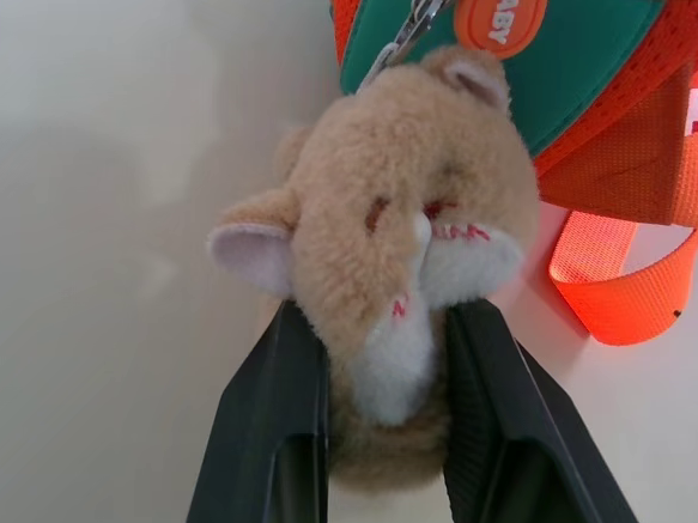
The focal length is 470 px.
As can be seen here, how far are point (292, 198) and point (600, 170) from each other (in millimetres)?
88

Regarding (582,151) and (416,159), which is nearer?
(416,159)

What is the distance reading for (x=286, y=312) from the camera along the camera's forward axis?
0.073m

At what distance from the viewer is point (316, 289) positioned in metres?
0.068

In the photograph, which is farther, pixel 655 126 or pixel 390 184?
pixel 655 126

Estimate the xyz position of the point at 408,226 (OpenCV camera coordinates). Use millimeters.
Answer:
(9, -5, 69)

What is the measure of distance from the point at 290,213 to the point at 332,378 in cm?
2.6

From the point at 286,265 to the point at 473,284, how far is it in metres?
0.030

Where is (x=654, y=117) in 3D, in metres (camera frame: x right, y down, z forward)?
(0.071, -0.034, 0.109)

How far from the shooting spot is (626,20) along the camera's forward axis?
90 millimetres

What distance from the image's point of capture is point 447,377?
0.074 metres

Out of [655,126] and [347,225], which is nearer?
[347,225]

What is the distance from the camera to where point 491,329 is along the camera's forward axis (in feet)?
0.236

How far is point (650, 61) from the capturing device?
9.5 cm

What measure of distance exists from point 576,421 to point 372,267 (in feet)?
0.115

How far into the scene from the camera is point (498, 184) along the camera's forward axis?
0.251ft

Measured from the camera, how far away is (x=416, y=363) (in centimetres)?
7.0

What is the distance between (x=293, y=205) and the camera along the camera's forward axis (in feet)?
0.243

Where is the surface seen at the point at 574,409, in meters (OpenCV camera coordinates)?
(0.032, 0.021, 0.066)

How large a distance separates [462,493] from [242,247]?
0.164 feet
